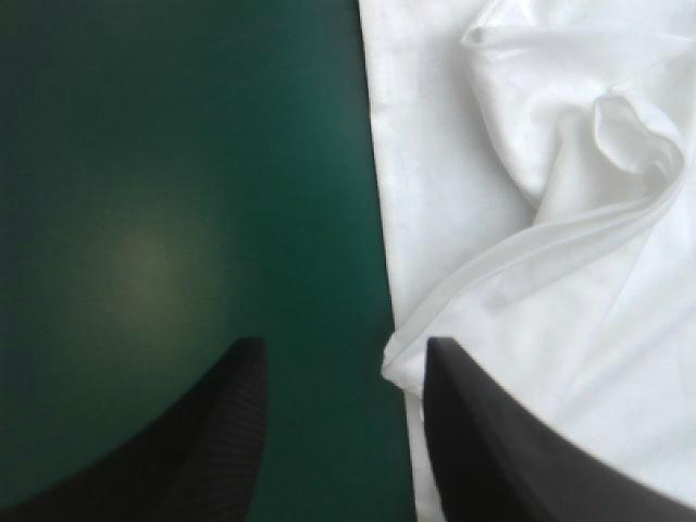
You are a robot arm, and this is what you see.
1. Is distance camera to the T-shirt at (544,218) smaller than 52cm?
Yes.
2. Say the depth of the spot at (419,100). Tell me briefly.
Depth: 23.6cm.
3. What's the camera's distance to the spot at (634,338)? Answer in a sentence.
I'd estimate 24.3cm.
